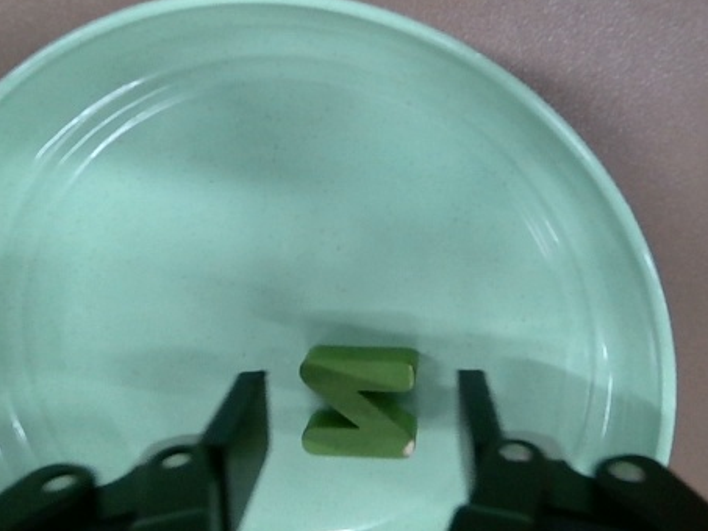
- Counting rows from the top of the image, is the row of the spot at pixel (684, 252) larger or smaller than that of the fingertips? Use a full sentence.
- The row number is smaller for the spot at pixel (684, 252).
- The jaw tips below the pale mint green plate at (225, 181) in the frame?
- Yes.
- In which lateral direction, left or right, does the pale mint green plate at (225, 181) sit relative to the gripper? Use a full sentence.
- The side of the gripper that the pale mint green plate at (225, 181) is on is the left.
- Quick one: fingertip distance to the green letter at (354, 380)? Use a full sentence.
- Distance from the claw tips to the green letter at (354, 380) is estimated at 0.3 inches.
